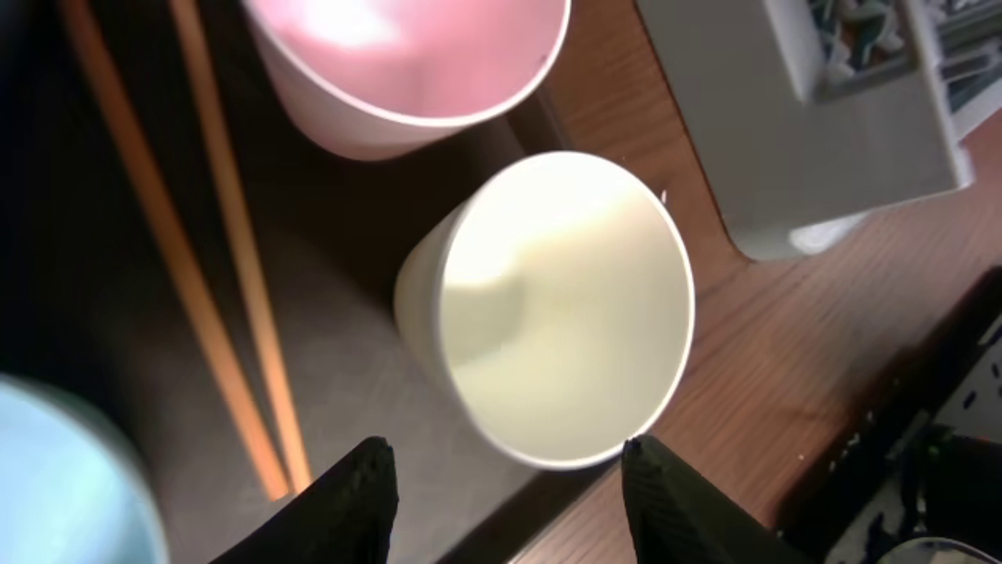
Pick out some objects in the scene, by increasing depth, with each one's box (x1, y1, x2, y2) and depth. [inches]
1. wooden chopstick: [61, 0, 288, 500]; 6.0 in
2. wooden chopstick: [171, 0, 312, 494]; 6.6 in
3. pink cup: [244, 0, 570, 161]; 7.3 in
4. white cup: [395, 152, 695, 470]; 7.4 in

